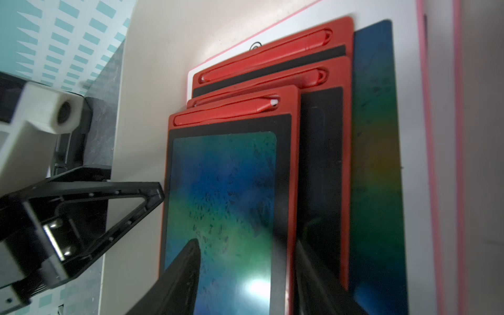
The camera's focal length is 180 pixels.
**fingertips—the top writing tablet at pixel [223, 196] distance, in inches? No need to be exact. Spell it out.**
Two inches.

